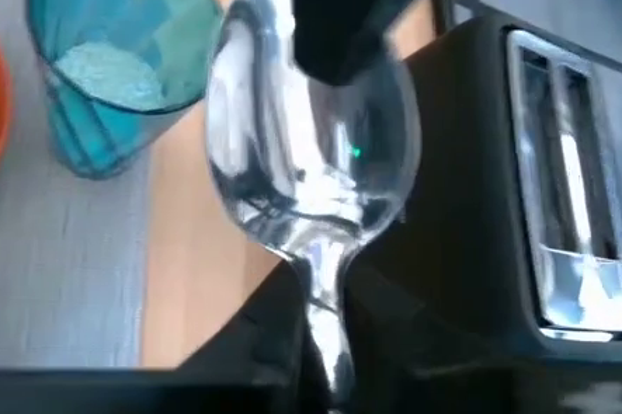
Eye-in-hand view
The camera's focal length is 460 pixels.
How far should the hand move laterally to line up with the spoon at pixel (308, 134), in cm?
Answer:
0.1 cm to the left
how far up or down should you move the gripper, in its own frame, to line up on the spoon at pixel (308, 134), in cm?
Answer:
3.5 cm up
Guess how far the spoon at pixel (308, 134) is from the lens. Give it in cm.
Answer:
about 9.9 cm
